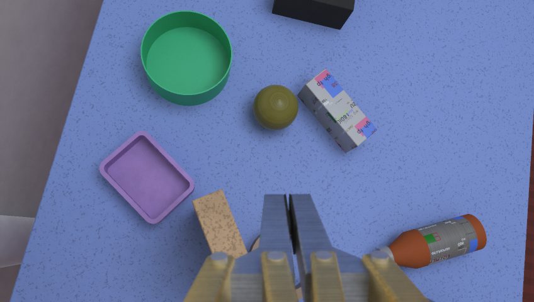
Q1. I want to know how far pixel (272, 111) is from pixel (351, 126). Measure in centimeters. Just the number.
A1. 11.8

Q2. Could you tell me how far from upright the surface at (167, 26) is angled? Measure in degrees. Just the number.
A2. 0

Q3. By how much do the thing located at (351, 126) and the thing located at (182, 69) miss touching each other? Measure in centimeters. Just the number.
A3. 11.0

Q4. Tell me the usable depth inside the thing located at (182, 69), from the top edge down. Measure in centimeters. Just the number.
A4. 4.7

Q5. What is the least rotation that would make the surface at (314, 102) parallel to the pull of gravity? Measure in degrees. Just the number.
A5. 0

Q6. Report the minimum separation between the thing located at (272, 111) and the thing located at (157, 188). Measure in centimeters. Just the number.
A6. 12.5

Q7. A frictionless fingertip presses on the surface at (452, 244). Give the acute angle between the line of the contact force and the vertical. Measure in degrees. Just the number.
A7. 9

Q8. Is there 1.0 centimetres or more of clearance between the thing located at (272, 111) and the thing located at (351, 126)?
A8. yes

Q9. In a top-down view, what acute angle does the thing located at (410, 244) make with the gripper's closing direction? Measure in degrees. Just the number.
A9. 14

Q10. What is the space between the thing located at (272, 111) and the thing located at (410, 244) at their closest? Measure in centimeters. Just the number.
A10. 21.9

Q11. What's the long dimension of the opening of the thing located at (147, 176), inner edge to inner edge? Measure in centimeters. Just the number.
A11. 10.0

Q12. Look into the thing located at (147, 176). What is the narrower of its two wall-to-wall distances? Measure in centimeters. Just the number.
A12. 7.1

